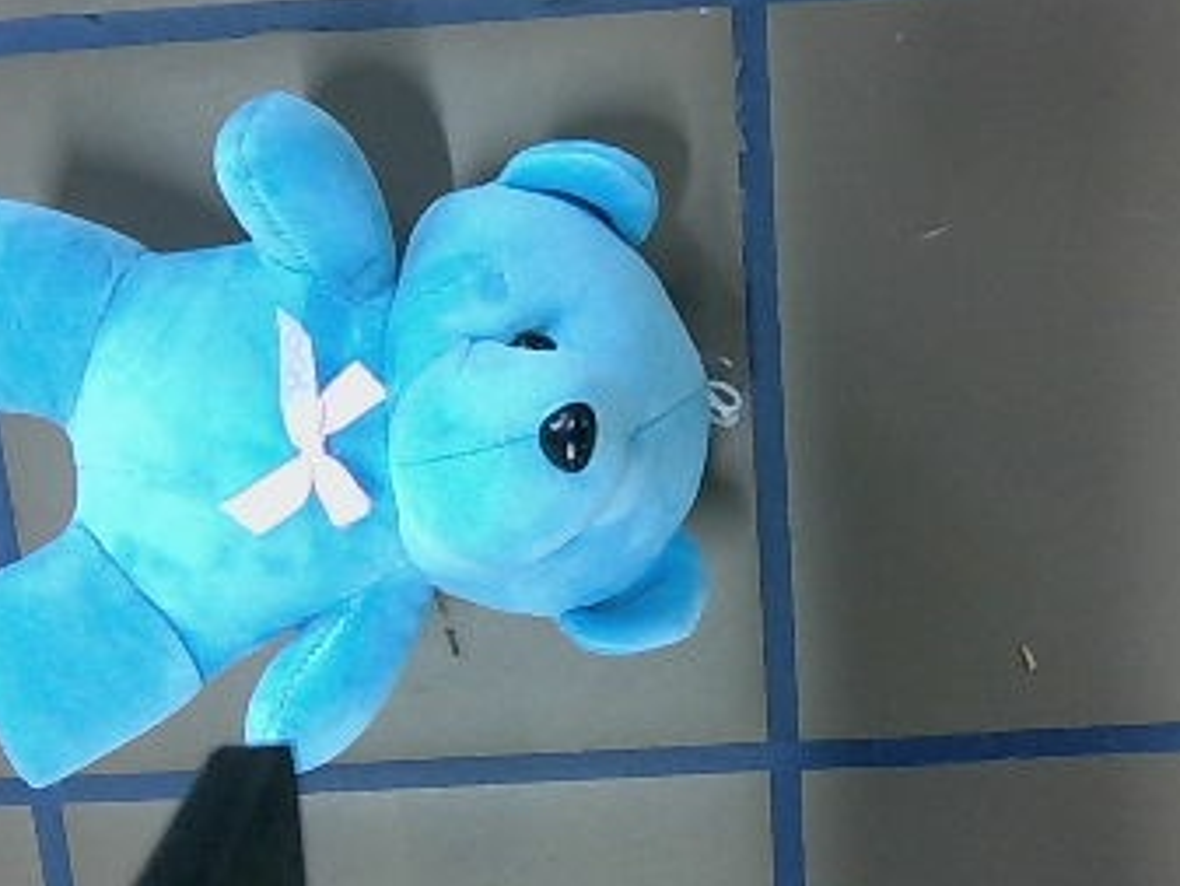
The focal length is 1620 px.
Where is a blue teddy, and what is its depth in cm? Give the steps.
Pixel: (330, 435)
Edges: (267, 96), (364, 726)
Size in the image = √((364 - 267)² + (726 - 96)²) = 637 px
Actual size ≈ 16.9 cm
Depth = focal length × actual size / size in the image = 1620 × 16.9 / 637 = 43.0 cm
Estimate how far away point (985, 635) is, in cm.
49.1
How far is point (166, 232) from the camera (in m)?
0.475
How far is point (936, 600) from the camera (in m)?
0.489
